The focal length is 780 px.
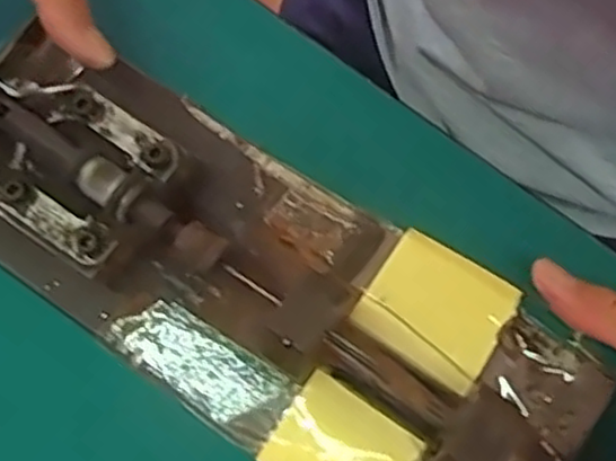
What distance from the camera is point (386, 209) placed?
1.030ft

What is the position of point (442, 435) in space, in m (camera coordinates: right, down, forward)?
(0.045, 0.068, 0.258)

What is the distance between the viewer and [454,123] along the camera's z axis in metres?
0.42

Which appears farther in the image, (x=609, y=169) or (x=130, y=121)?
(x=609, y=169)

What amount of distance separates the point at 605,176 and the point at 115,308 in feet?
0.80

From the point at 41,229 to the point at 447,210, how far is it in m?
0.16

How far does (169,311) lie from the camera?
31.1 cm

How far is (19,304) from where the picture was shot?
1.084 feet

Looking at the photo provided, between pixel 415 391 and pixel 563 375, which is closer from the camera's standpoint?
pixel 415 391

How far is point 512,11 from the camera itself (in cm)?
33.8

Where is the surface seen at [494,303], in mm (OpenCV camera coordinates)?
(72, 28, 300)

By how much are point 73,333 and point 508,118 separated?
0.23 meters

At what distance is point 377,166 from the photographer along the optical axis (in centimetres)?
31.8

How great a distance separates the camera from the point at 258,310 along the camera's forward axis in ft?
0.99

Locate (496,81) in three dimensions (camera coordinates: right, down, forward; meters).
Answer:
(0.092, -0.072, 0.375)

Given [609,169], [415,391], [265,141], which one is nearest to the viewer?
[415,391]

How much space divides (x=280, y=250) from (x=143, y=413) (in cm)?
8.7

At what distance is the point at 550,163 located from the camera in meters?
0.40

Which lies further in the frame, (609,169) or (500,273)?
(609,169)

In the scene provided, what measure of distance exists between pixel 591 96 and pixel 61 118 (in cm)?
23.0

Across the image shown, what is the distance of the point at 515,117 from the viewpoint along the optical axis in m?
0.39

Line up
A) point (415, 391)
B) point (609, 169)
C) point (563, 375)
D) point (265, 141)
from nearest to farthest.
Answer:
point (415, 391) → point (563, 375) → point (265, 141) → point (609, 169)

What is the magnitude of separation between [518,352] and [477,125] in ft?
0.50
